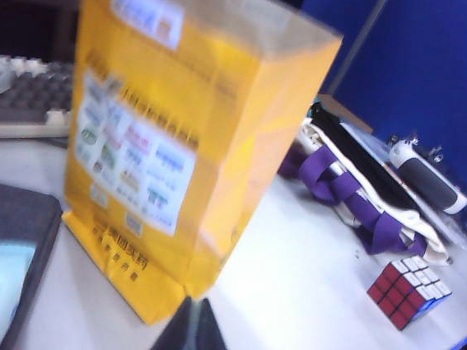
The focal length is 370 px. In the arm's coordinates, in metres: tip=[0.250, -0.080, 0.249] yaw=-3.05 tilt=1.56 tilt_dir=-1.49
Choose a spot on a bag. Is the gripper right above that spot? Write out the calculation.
Bag: at (201, 74)
Where the gripper would land: below the picture
Error right in the picture ≈ -0.013 m
Error up in the picture ≈ 0.140 m
Picture right, in the arm's axes = (cos(yaw), sin(yaw)) = (cos(-3.05), sin(-3.05)) = (-0.996, -0.091)
Picture up, in the arm's axes = (-sin(yaw), cos(yaw)) = (0.091, -0.996)
Move = error right × picture right + error up × picture up = -0.013 × (-0.996, -0.091) + 0.140 × (0.091, -0.996) = (0.026, -0.138) m
Target = tip + move = (0.250, -0.080) + (0.026, -0.138) = (0.276, -0.218) m
Distance to move = √(0.026² + (-0.138)²) = 0.140 m
Lined up (within 0.02 m)? 0.140 ≥ 0.02, so no
